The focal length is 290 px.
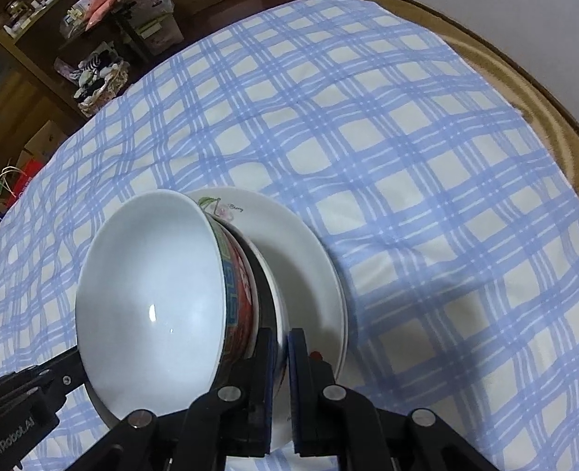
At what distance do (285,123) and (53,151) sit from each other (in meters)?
1.199

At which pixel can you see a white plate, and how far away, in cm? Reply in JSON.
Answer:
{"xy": [304, 252], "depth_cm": 16.8}

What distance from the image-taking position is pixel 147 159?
287mm

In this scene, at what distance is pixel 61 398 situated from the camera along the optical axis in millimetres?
87

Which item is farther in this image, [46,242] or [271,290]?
[46,242]

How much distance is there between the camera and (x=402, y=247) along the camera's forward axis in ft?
0.613

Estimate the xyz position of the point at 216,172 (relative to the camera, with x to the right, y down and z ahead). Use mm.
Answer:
(-61, -54, 235)

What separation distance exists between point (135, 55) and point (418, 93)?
1.543 m

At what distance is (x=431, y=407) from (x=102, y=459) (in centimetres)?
17.4

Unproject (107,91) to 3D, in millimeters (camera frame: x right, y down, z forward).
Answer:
(-768, -643, 953)

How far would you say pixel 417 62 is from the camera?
0.820ft

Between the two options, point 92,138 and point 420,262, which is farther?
point 92,138

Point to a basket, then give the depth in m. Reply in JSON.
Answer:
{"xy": [98, 81], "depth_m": 0.923}

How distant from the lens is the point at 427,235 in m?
0.188

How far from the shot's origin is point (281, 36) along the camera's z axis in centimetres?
30.9

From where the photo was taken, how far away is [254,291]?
0.381 ft

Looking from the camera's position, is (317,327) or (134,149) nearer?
(317,327)

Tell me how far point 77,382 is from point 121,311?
0.052 metres

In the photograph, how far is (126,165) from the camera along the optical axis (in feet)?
0.948
